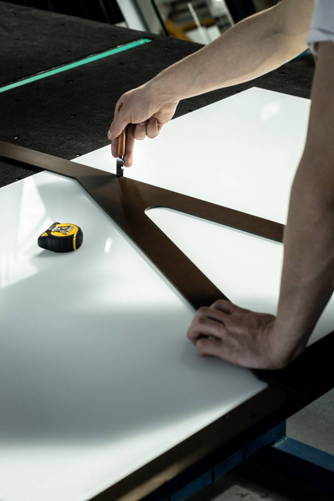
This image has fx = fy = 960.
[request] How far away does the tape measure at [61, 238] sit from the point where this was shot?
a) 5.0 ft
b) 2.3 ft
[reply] a) 5.0 ft
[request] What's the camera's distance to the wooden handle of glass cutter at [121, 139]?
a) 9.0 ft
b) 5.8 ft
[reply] b) 5.8 ft
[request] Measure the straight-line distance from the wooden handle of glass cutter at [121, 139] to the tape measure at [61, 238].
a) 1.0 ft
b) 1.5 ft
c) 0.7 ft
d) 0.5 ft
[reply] a) 1.0 ft
